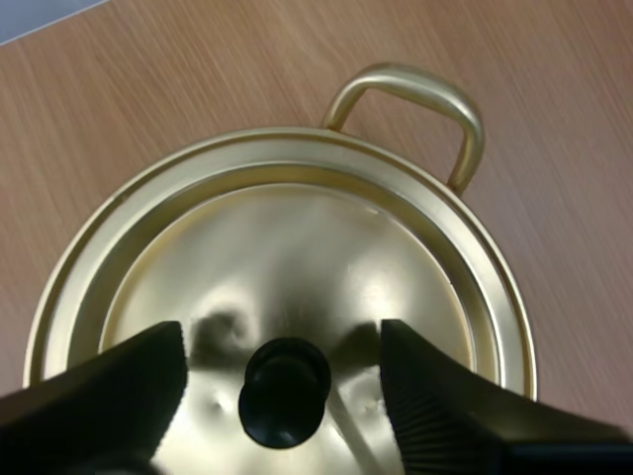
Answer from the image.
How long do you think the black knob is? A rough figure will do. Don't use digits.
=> Three centimetres.
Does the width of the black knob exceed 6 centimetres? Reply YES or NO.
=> NO.
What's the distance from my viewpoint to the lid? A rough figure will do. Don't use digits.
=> Fourteen centimetres.
